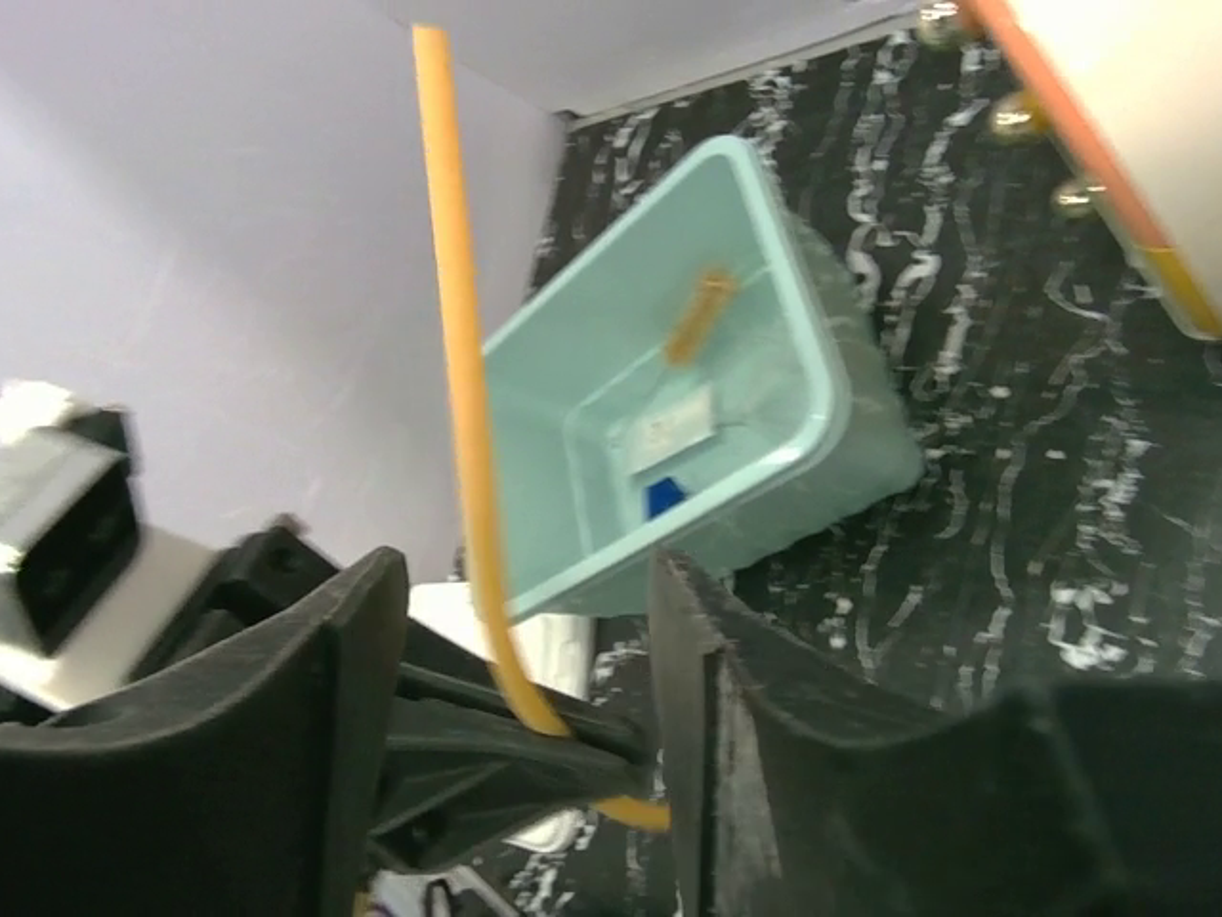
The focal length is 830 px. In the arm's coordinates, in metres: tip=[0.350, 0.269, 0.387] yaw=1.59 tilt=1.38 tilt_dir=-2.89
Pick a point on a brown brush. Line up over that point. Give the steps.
Brown brush: at (715, 291)
Going straight down, the gripper lands at: (1171, 707)
Gap right in the picture ≈ -0.173 m
Gap up in the picture ≈ 0.281 m
Picture right, in the arm's axes = (cos(yaw), sin(yaw)) = (cos(1.59), sin(1.59)) = (-0.019, 1.000)
Picture up, in the arm's axes = (-sin(yaw), cos(yaw)) = (-1.000, -0.019)
Move = gap right × picture right + gap up × picture up = -0.173 × (-0.019, 1.000) + 0.281 × (-1.000, -0.019) = (-0.278, -0.178) m
Target = tip + move = (0.350, 0.269) + (-0.278, -0.178) = (0.072, 0.091) m
Length of the move = √((-0.278)² + (-0.178)²) = 0.330 m
Lined up already (within 0.02 m)? 0.330 ≥ 0.02, so no
